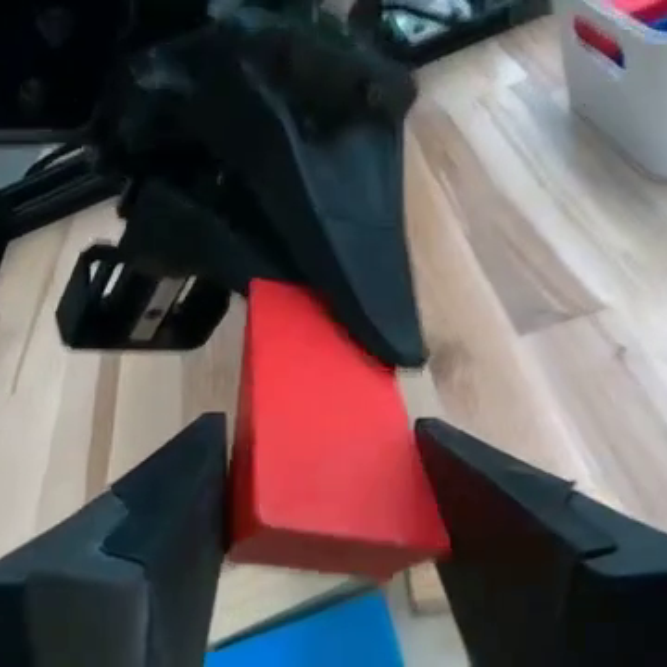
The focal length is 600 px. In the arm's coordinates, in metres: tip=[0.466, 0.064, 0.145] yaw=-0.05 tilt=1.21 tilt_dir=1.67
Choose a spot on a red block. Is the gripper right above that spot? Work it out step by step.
Red block: at (330, 491)
Spot straight below the gripper: (327, 439)
Gap right in the image ≈ 0.003 m
Gap up in the image ≈ -0.019 m
Image right, in the arm's axes = (cos(yaw), sin(yaw)) = (cos(-0.05), sin(-0.05)) = (0.999, -0.050)
Image up, in the arm's axes = (-sin(yaw), cos(yaw)) = (0.050, 0.999)
Move = gap right × image right + gap up × image up = 0.003 × (0.999, -0.050) + (-0.019) × (0.050, 0.999) = (0.002, -0.019) m
New position = tip + move = (0.466, 0.064) + (0.002, -0.019) = (0.468, 0.045) m
Distance to move = √(0.002² + (-0.019)²) = 0.019 m
Lined up (within 0.02 m)? 0.019 < 0.02, so yes
